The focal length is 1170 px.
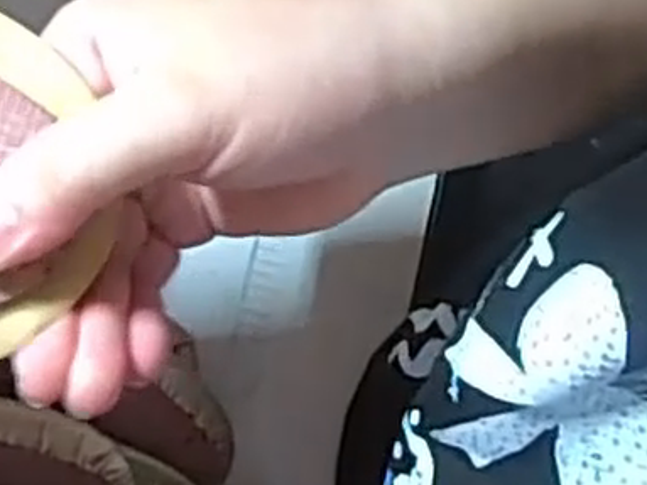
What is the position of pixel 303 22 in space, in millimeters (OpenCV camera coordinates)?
(-5, -52, 275)

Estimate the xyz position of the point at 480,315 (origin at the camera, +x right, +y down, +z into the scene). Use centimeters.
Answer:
(4.2, 1.9, 33.2)

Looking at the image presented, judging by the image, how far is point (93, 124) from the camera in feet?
0.85

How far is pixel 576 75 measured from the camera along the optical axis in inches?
12.46

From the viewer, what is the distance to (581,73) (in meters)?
0.32

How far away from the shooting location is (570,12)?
12.00 inches

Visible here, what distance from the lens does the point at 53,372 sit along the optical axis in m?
0.27

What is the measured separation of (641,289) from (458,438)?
83 millimetres

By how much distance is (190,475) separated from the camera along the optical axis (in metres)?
0.42

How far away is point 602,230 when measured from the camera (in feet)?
0.98

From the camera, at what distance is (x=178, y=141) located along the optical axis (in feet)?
0.85

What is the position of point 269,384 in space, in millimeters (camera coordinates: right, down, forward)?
(-22, 55, 465)

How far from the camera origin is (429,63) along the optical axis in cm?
28.5
